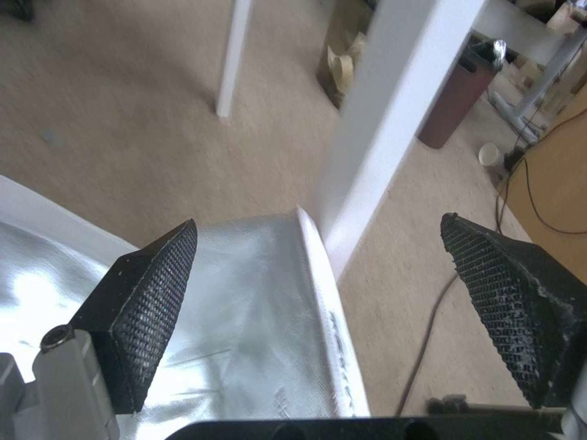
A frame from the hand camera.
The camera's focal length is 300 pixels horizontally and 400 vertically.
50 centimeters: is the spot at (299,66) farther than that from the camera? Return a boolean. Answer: True
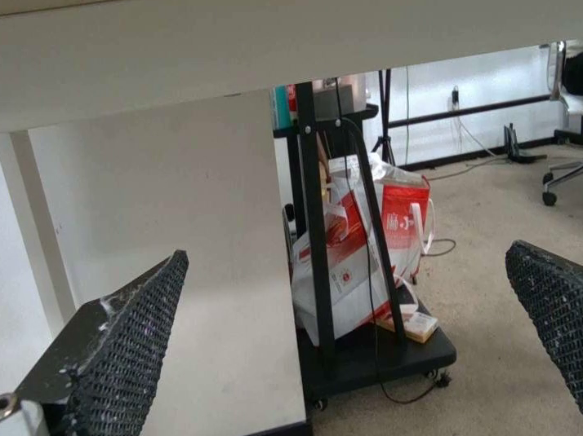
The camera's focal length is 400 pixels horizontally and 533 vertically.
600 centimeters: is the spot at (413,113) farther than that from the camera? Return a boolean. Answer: False
